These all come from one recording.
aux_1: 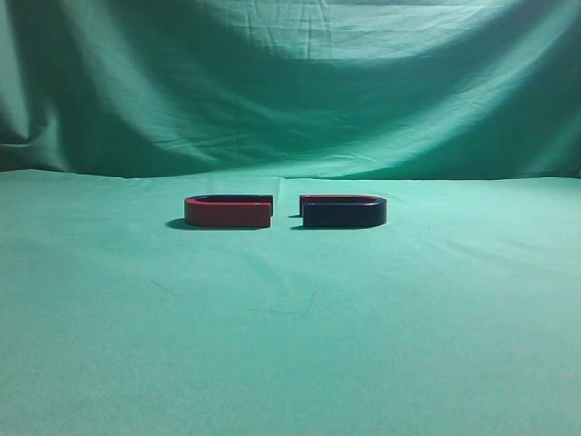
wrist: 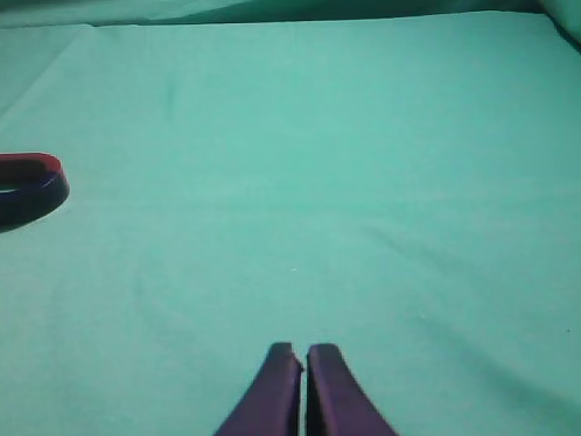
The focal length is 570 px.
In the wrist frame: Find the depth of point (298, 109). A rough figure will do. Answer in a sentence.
In camera coordinates, point (298, 109) has a depth of 18 inches.
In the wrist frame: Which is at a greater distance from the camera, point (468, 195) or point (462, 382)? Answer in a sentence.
Of point (468, 195) and point (462, 382), the more remote from the camera is point (468, 195).
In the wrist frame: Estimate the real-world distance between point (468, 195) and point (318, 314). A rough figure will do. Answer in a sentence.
Point (468, 195) and point (318, 314) sit about 5 inches from each other.
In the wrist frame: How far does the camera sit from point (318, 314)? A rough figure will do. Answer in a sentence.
The camera sees point (318, 314) at a depth of 12 inches.
